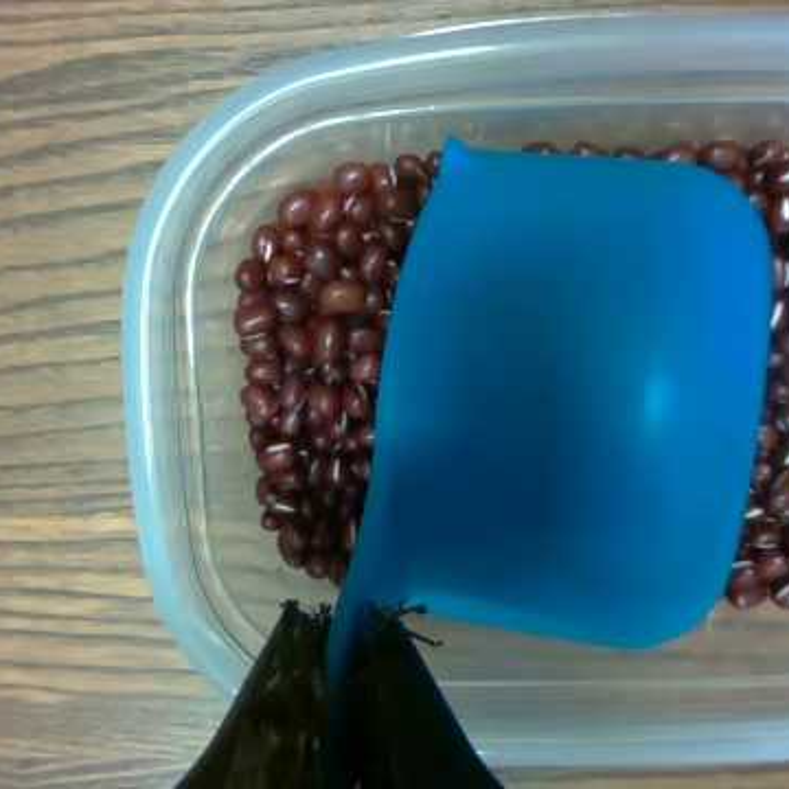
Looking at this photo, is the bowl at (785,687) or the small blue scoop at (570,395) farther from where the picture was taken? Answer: the bowl
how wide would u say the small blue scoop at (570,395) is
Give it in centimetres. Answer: 6.2cm
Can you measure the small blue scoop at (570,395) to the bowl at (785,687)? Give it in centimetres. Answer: 13.7cm
